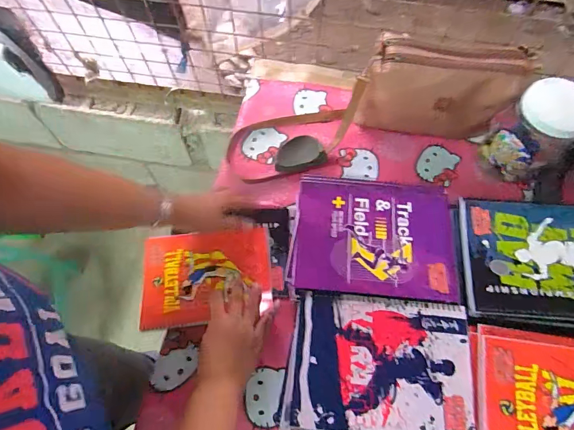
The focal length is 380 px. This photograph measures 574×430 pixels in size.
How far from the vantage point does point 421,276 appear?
0.468m

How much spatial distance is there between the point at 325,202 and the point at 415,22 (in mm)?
396

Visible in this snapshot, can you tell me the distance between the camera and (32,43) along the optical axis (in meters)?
0.848

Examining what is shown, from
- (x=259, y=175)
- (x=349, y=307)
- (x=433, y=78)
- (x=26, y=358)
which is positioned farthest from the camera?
(x=259, y=175)

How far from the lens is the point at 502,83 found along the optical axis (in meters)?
0.579

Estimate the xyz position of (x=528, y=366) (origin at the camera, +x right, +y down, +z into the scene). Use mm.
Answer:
(275, 172, 433)

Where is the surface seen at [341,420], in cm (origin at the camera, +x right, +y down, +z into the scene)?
(5.9, 22.3, 41.3)

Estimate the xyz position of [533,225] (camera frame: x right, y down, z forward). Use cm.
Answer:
(32.0, 1.4, 49.5)

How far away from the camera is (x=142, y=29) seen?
30.74 inches

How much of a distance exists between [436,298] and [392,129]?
35.2cm

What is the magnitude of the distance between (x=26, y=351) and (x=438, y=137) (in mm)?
673

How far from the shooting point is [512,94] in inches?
23.47

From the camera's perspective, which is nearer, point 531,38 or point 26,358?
point 26,358

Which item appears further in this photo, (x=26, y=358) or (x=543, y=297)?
(x=543, y=297)

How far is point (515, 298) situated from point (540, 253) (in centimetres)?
7.1

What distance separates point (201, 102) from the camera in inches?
37.79

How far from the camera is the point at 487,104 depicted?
2.013 ft

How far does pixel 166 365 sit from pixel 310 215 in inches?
12.23

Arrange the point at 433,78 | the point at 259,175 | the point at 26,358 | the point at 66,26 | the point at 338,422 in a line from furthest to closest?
the point at 66,26 → the point at 259,175 → the point at 433,78 → the point at 338,422 → the point at 26,358

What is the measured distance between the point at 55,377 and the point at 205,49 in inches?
28.38

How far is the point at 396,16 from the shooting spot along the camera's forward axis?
26.01 inches

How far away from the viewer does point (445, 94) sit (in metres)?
0.599

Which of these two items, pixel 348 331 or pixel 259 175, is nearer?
pixel 348 331
